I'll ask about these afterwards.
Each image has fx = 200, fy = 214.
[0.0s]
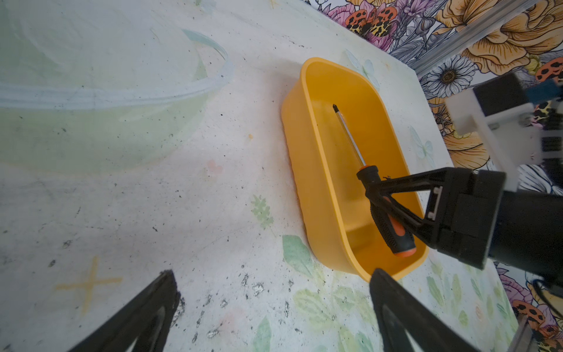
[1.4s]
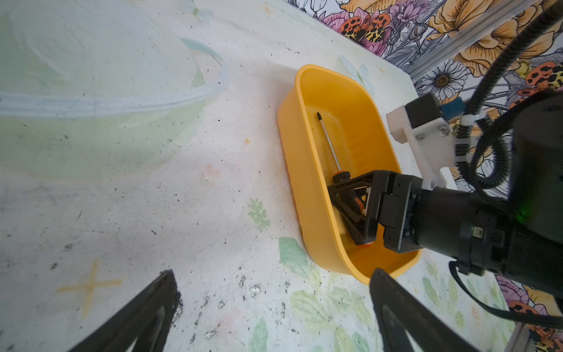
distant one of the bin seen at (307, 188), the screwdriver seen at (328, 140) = The screwdriver.
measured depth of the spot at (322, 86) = 29 centimetres.
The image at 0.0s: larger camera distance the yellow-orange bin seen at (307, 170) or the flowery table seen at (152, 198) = The yellow-orange bin.
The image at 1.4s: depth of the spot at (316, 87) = 29 centimetres.
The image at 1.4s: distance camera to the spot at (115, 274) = 15 centimetres.
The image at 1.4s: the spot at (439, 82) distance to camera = 67 centimetres.
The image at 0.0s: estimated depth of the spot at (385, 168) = 31 centimetres.
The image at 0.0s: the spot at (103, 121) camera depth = 17 centimetres.
